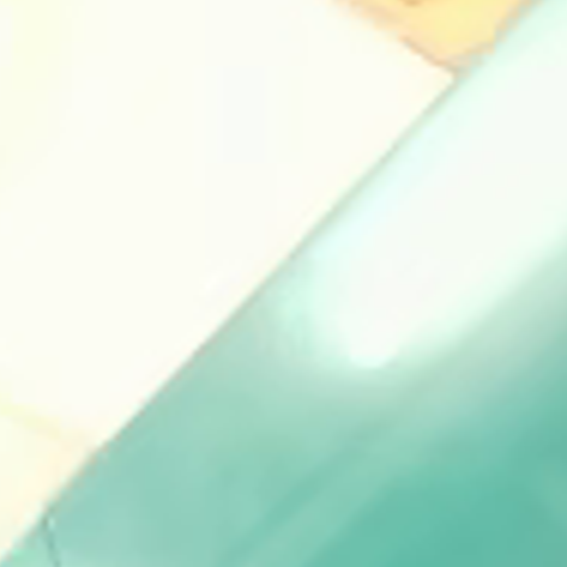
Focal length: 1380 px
Question: What depth would a depth sensor at the camera report for the spot at pixel column 521, row 63? (in m) Return JSON.
Answer: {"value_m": 0.49}

Question: distance camera the spot at pixel column 551, row 364
(in m) Return JSON.
Answer: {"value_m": 0.42}

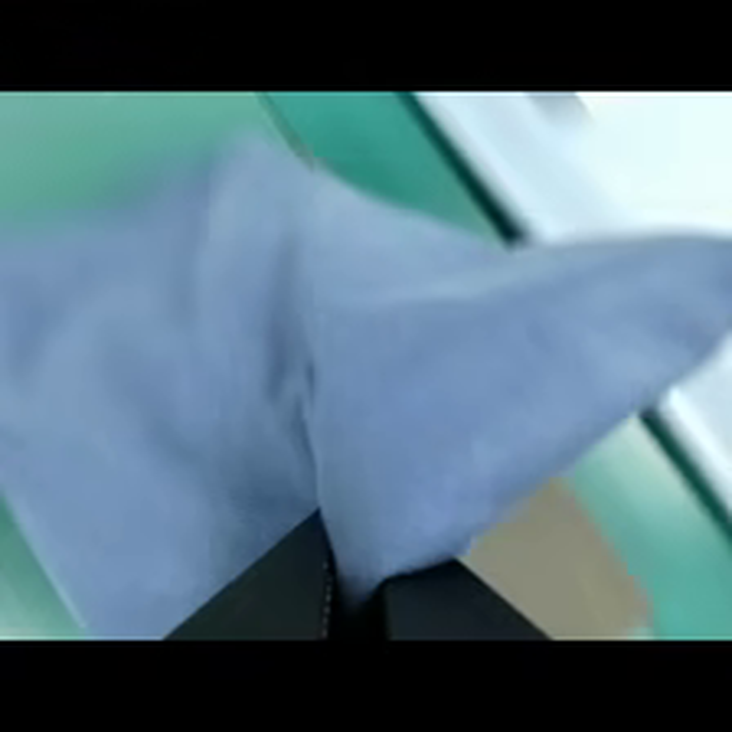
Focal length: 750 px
Question: What depth would a depth sensor at the camera report for the spot at pixel column 629, row 155? (in m) Return JSON.
Answer: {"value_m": 0.47}

Question: distance camera the spot at pixel column 266, row 580
(in m) Return JSON.
Answer: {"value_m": 0.12}

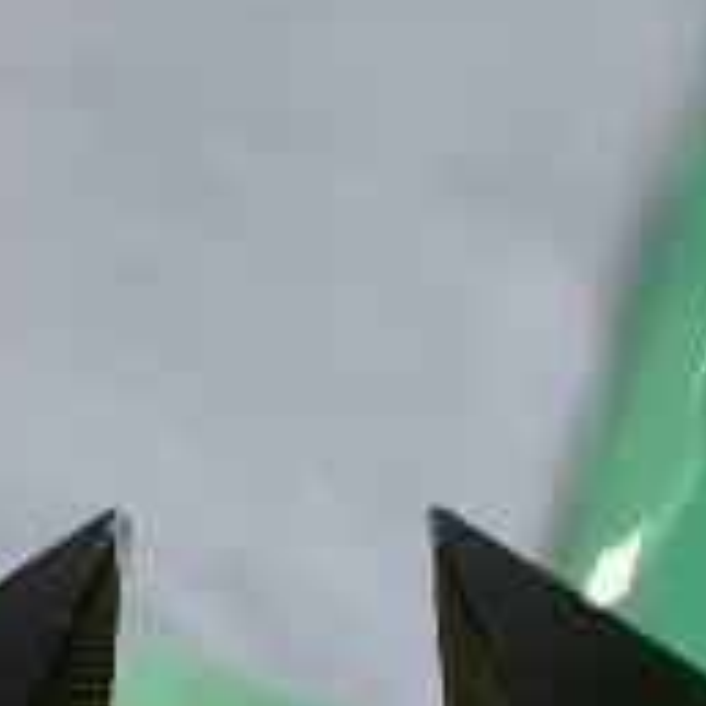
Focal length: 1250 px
Question: What depth would a depth sensor at the camera report for the spot at pixel column 418, row 599? (in m) Return JSON.
Answer: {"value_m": 0.26}

Question: distance camera the spot at pixel column 155, row 380
(in m) Return JSON.
Answer: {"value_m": 0.26}

